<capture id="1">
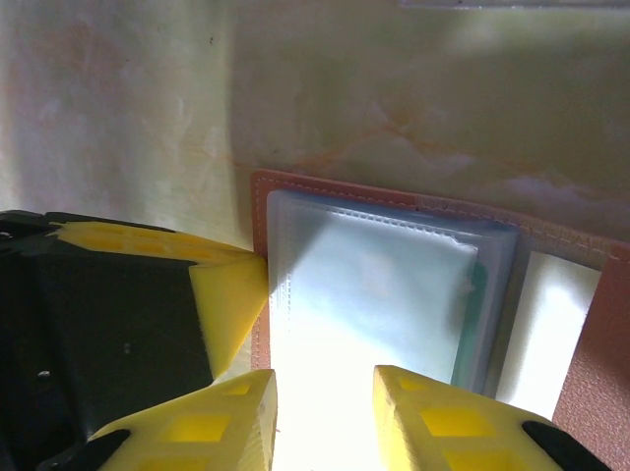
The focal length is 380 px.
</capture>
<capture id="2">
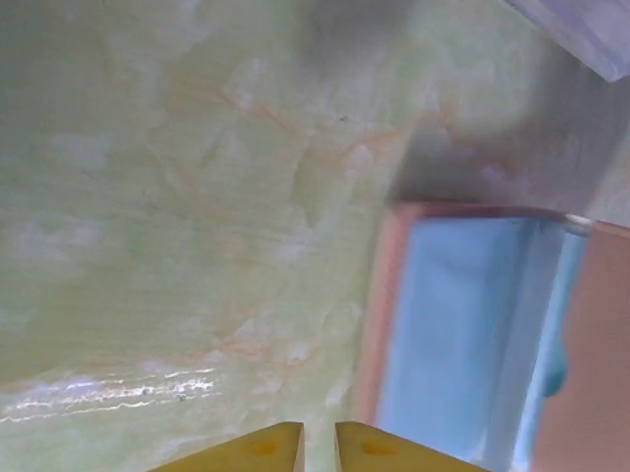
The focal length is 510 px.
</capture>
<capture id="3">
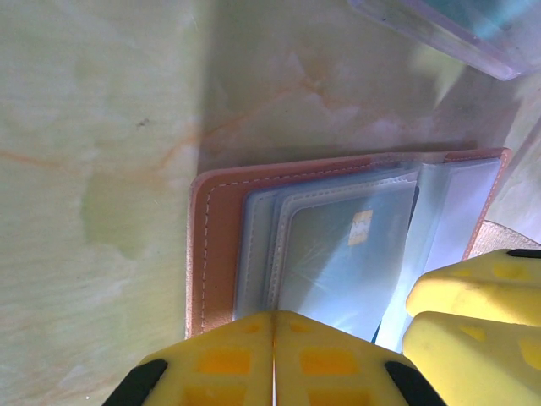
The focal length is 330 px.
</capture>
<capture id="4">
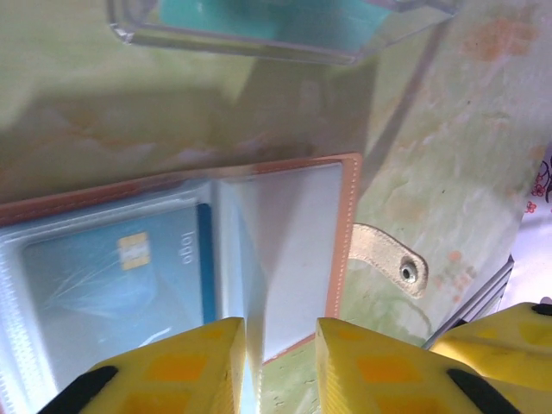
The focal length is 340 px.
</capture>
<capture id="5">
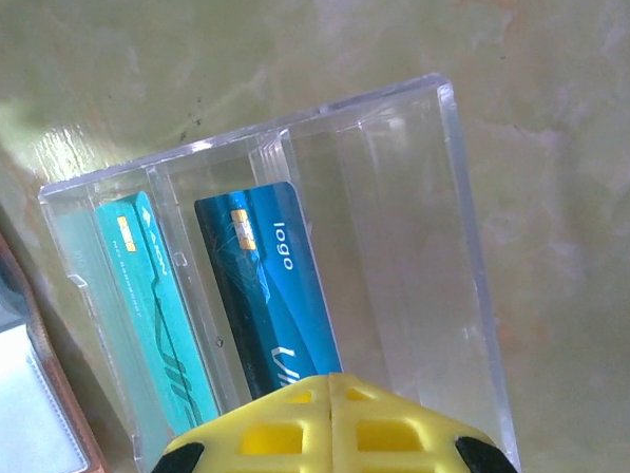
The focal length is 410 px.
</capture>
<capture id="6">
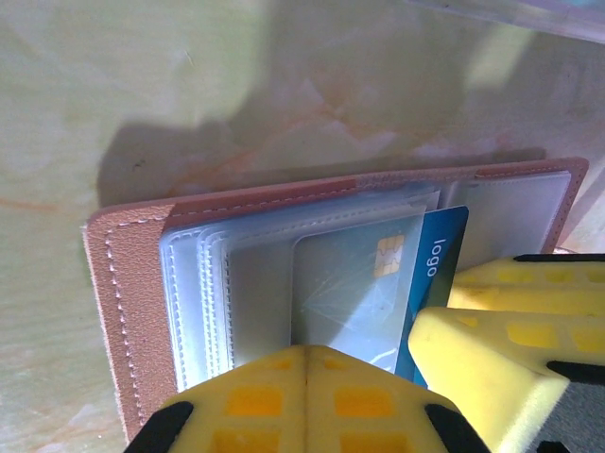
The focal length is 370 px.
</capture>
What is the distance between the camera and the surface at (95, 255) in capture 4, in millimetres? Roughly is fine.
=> 94mm
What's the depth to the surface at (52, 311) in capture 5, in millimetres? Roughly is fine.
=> 161mm
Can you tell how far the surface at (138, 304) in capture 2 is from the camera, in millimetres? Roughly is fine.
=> 109mm
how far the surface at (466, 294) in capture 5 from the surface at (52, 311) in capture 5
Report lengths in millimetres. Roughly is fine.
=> 159mm
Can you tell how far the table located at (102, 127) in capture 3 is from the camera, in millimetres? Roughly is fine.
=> 59mm
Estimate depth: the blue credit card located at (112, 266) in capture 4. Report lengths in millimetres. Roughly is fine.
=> 98mm
